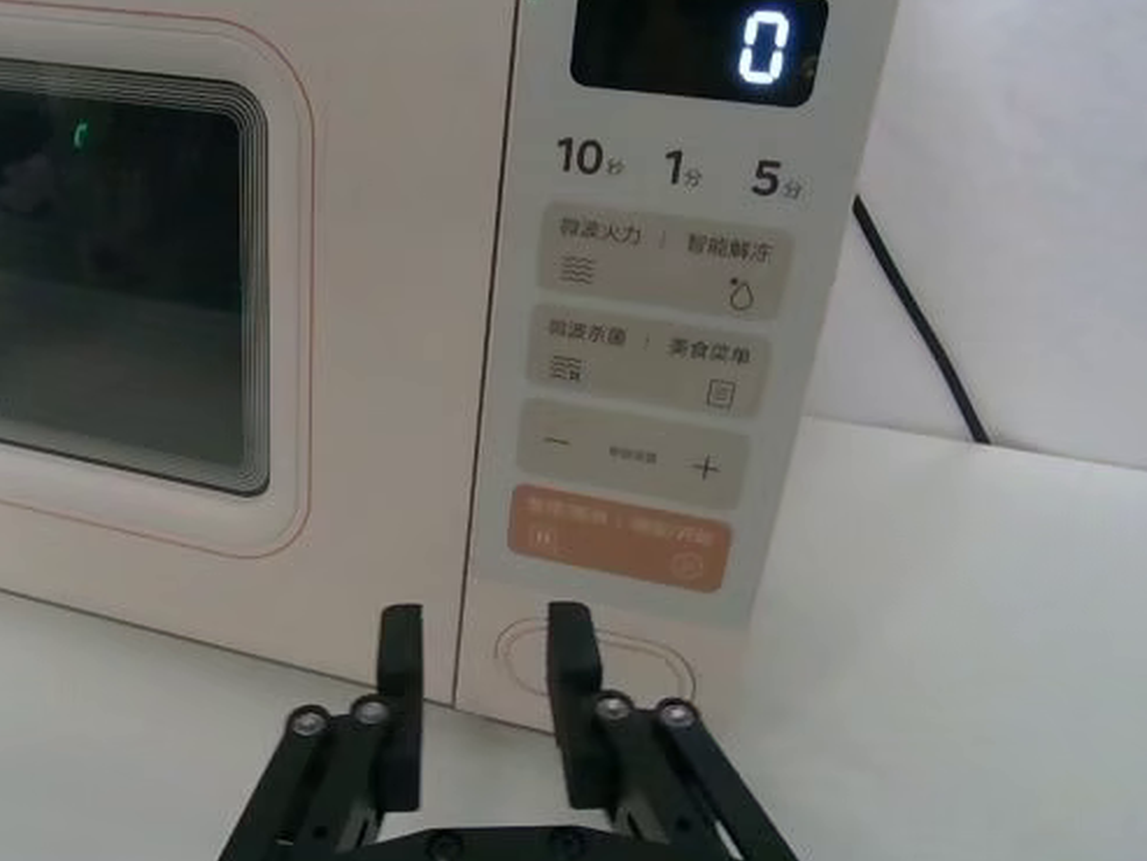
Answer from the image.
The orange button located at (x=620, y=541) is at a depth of 25 centimeters.
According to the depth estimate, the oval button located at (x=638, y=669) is 26 centimeters from the camera.
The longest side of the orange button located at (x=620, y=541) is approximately 6 centimeters.
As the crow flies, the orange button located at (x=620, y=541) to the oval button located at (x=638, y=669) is 4 centimeters.
